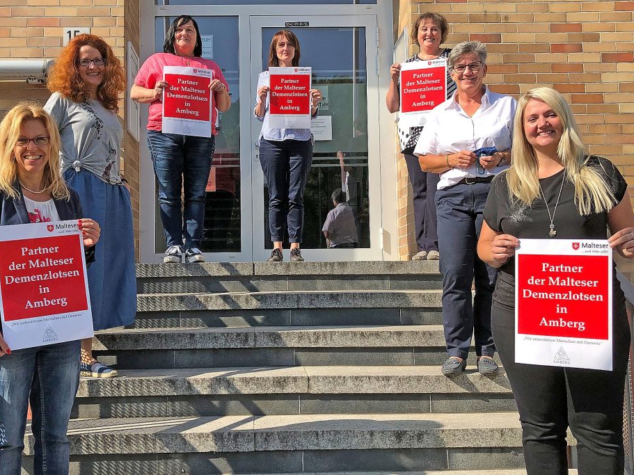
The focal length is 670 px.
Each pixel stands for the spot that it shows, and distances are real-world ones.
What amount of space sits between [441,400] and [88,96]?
2.66m

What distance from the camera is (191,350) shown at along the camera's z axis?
13.7 ft

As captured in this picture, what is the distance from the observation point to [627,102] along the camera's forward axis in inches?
233

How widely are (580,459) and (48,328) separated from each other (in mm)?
2011

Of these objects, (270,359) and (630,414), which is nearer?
(630,414)

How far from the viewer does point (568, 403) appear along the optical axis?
236 centimetres

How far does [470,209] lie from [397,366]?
1.15 m

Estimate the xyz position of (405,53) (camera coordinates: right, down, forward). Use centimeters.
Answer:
(83, -173, 627)

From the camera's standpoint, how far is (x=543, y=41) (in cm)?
600

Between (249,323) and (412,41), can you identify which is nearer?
(249,323)

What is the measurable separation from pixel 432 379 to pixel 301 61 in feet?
13.6

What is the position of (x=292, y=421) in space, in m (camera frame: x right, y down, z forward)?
(-0.13, 1.00, 3.61)

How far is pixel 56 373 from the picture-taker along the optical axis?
8.59 ft

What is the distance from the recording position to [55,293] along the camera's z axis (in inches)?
103

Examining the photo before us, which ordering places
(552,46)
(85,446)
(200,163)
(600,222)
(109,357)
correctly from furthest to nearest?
(552,46) → (200,163) → (109,357) → (85,446) → (600,222)

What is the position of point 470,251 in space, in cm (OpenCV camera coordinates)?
(84, 8, 368)

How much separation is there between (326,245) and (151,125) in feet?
8.06

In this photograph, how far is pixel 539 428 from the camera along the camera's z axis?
2.40m

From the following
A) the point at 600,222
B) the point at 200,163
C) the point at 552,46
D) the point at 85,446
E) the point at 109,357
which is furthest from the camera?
the point at 552,46

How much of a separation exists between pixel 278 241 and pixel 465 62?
2.19 metres

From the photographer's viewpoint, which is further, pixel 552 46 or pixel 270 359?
pixel 552 46

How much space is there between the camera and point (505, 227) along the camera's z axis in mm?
2505

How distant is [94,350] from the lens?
4.13 meters
